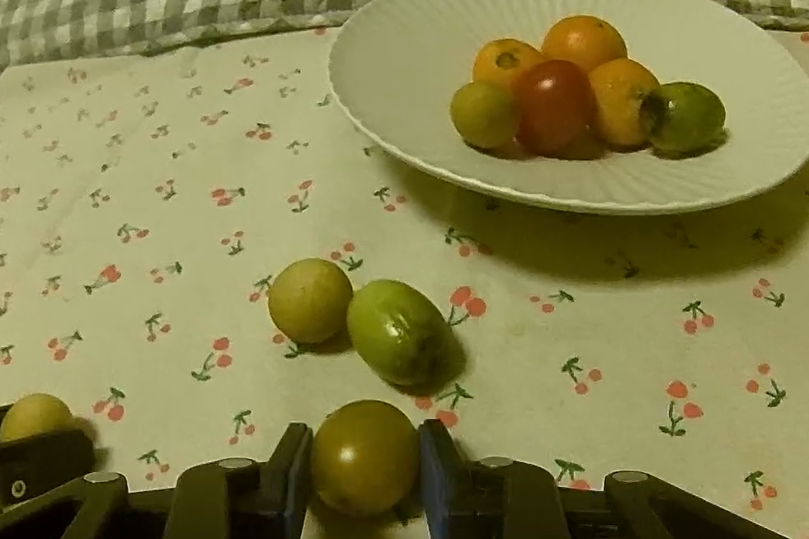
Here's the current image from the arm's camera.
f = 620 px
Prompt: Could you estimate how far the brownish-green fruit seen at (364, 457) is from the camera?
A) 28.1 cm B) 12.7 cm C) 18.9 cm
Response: B

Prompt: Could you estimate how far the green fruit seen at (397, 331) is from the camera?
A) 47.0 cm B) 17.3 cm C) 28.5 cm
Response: B

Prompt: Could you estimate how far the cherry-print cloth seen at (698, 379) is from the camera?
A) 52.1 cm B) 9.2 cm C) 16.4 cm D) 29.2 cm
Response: C

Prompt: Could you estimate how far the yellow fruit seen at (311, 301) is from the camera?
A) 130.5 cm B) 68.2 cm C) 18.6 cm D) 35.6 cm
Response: C

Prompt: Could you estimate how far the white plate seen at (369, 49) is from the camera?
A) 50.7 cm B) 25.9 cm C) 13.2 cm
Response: B

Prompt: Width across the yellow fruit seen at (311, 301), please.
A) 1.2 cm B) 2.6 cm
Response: B

